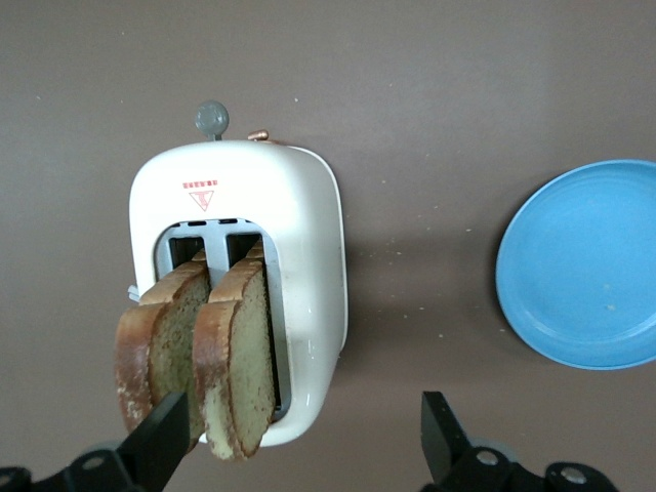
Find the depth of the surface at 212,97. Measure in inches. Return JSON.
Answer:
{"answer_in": 16.0}
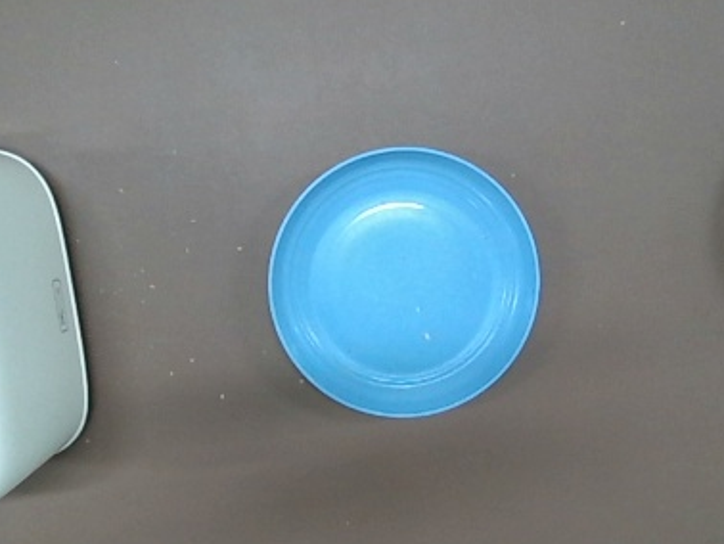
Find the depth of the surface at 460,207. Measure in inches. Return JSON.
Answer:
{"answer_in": 21.8}
